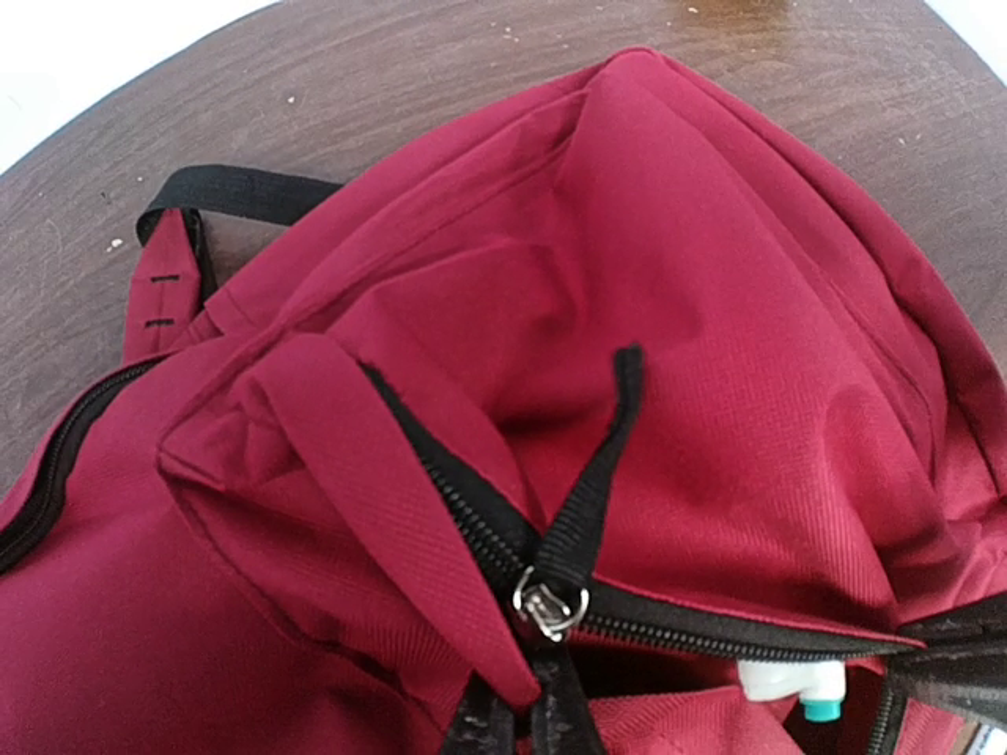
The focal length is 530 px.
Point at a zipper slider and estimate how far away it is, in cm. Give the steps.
Location: (537, 604)
Edges: (515, 592), (582, 621)
Size in pixels = √((582 - 515)² + (621 - 592)²) = 73 px
Real size ≈ 1.1 cm
Depth = focal length × real size / size in pixels = 530 × 1.1 / 73 = 8.0 cm
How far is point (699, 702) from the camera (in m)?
0.106
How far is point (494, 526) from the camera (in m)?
0.084
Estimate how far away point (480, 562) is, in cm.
8.1
